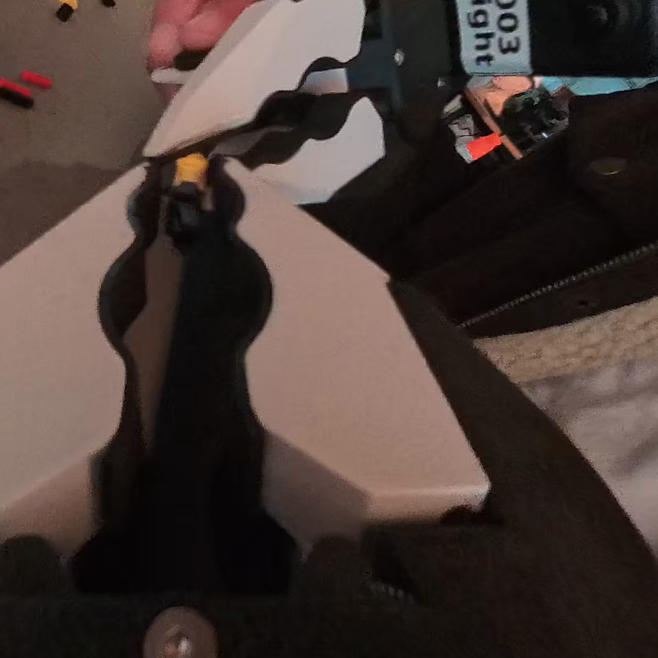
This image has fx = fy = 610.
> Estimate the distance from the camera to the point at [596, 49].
roughly 0.21m
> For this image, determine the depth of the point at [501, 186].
roughly 0.35m
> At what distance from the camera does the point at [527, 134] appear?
roughly 3.16m
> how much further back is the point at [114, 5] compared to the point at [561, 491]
roughly 0.29m
